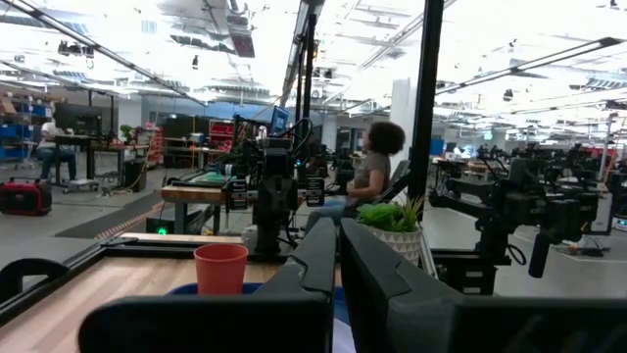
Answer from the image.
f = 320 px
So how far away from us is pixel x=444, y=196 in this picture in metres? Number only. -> 0.94
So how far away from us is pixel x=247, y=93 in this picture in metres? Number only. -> 5.12
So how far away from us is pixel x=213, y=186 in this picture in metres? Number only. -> 1.79
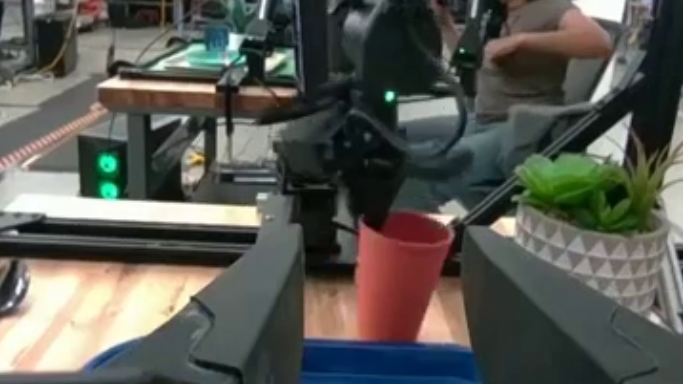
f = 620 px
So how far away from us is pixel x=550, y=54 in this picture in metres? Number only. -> 1.79
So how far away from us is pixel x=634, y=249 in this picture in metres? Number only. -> 0.51
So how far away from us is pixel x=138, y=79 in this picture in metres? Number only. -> 1.70
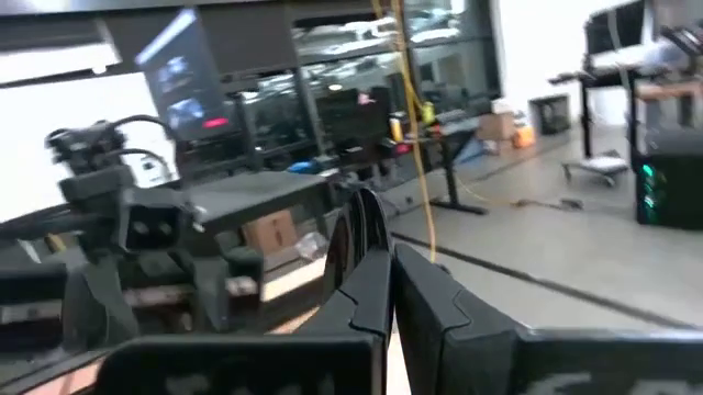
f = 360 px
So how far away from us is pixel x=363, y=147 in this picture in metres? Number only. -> 2.25
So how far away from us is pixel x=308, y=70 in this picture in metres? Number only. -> 3.52
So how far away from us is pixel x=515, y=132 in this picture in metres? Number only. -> 4.67
